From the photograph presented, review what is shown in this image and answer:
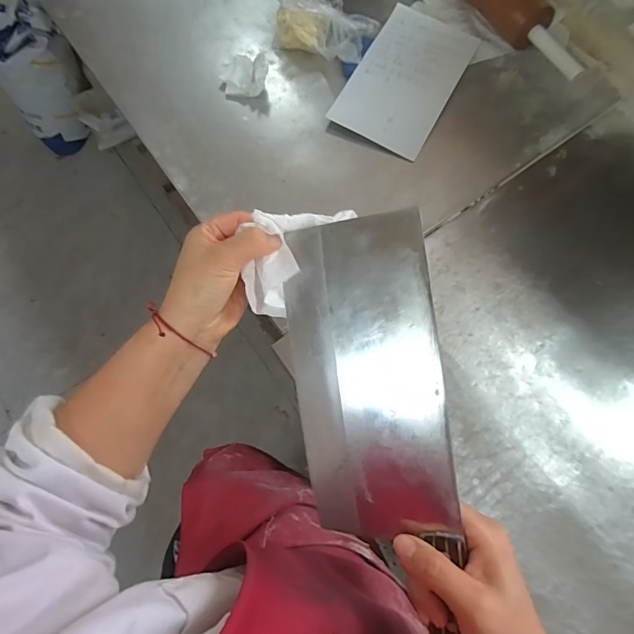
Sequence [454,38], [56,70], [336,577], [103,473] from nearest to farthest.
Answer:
[103,473], [336,577], [454,38], [56,70]

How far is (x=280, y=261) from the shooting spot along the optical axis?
30.8 cm

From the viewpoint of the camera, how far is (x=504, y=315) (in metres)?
0.677

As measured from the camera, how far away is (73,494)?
28.2cm

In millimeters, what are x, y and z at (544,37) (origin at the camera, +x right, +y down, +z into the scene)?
(378, -468, 734)

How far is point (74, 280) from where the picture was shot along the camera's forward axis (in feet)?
4.560

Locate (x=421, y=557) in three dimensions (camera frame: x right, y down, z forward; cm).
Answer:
(6.6, 15.4, 28.7)

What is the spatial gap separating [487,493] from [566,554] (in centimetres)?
11.0

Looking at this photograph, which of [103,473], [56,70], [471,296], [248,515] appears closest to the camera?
[103,473]

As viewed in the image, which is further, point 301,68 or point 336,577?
point 301,68

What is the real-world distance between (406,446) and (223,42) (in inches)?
31.21

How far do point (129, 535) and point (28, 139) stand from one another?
1274 mm

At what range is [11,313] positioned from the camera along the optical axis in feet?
4.155

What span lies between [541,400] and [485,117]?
0.471m

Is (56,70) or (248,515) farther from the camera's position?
(56,70)

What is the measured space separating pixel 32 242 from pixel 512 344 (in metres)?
1.424

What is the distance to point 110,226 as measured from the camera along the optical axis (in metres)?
1.433

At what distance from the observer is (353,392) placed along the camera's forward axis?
31.0cm

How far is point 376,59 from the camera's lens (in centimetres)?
74.7

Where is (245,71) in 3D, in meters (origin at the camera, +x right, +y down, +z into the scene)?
(-0.125, -0.427, 0.723)

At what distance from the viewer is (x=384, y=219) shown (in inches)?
11.10

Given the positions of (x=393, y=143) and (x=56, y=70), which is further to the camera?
(x=56, y=70)

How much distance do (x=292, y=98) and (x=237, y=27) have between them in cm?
19.0
